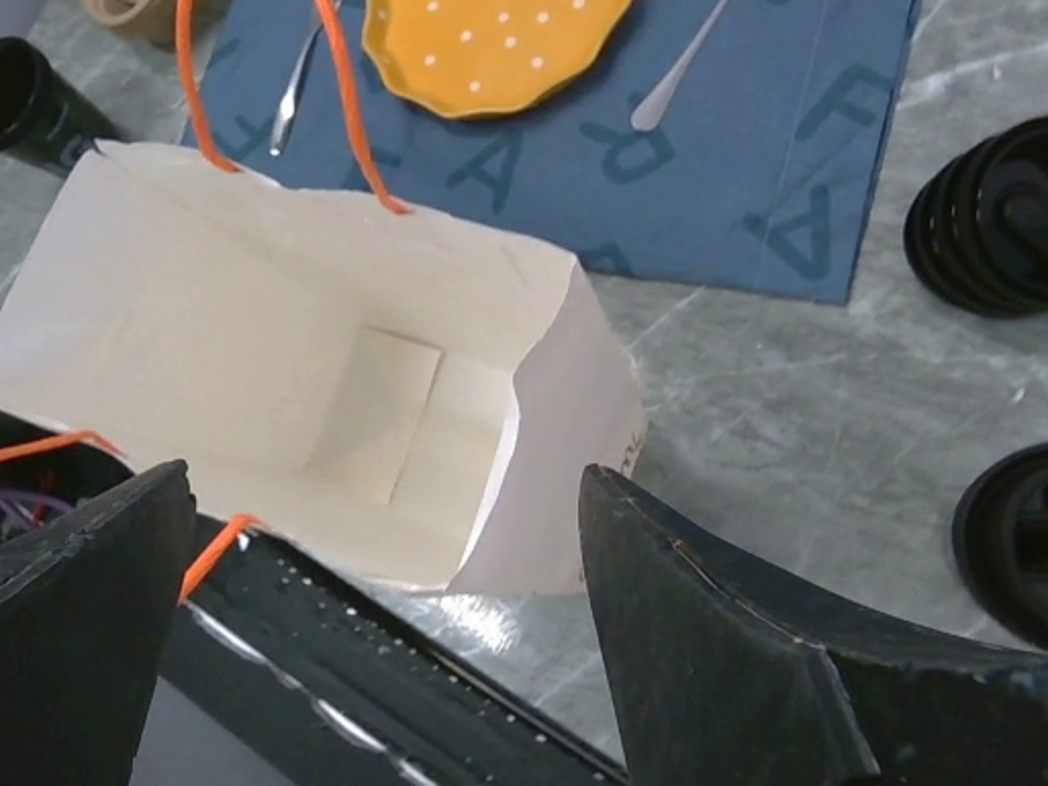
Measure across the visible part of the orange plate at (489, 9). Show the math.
Real size ~ 18.9 cm
Opposite edges: (368, 9), (626, 9)
Size in the image = 626 - 368 = 258 px
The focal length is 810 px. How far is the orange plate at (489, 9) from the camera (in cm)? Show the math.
Depth = focal length * real size / size in the image = 810 * 18.9 / 258 = 59.3 cm
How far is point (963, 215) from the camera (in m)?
0.379
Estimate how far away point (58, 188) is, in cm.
71.0
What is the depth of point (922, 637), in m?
0.074
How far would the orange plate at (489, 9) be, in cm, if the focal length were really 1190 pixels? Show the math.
Depth = focal length * real size / size in the image = 1190 * 18.9 / 258 = 87.2 cm
